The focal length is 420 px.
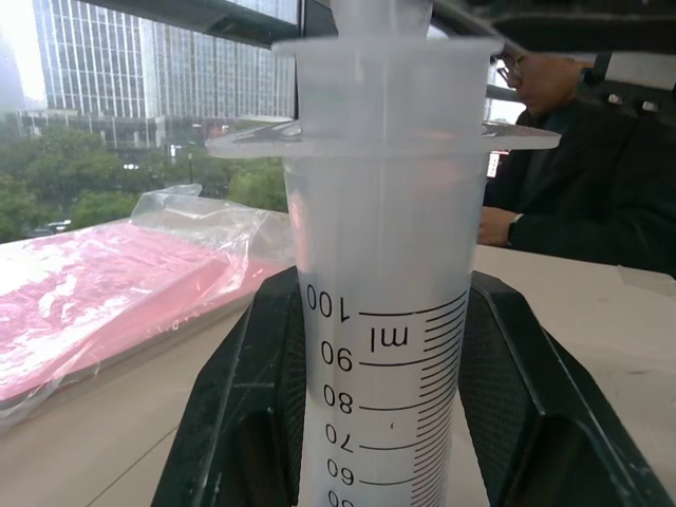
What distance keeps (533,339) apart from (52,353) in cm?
28.7

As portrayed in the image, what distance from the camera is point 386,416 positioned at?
0.08 meters

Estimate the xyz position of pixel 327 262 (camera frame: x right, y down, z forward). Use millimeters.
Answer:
(-2, 1, 73)

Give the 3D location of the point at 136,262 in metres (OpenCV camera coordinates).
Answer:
(-0.193, 0.007, 0.397)

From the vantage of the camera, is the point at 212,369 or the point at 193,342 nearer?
the point at 212,369

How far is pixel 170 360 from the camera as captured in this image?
0.30 meters

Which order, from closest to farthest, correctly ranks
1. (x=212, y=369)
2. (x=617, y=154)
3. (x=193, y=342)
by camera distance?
(x=212, y=369), (x=193, y=342), (x=617, y=154)

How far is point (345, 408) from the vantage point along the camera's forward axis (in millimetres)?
80

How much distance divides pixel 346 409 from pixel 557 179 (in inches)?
35.01

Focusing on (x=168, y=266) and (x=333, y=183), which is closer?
(x=333, y=183)

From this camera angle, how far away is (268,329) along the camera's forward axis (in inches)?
2.80

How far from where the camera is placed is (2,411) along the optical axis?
22.6 cm

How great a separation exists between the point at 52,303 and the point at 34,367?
0.08m

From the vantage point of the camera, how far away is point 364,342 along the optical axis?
7.4cm

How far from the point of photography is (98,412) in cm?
24.9

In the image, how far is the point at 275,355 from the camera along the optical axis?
6.5 centimetres

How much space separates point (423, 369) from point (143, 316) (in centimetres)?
28.5

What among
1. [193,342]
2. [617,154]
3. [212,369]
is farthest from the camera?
[617,154]

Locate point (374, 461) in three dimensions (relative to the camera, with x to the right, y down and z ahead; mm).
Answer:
(7, 41, 83)

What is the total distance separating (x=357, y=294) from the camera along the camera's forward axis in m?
0.07

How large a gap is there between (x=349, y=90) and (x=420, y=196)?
2.0cm
